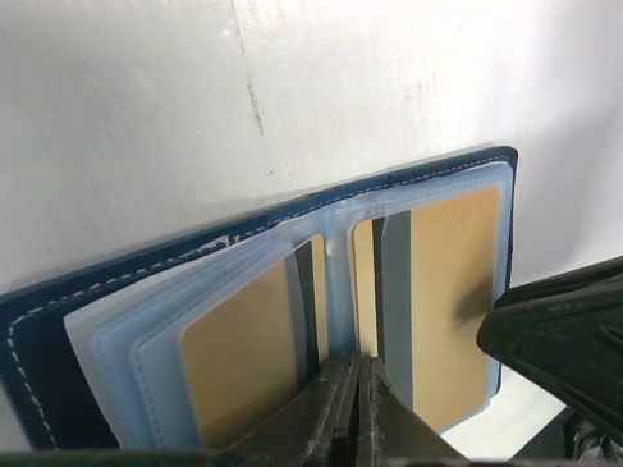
Could you work out how far sideways the hand needs to shift to line up with the card holder at (21,326)? Something like 5.9 centimeters left.
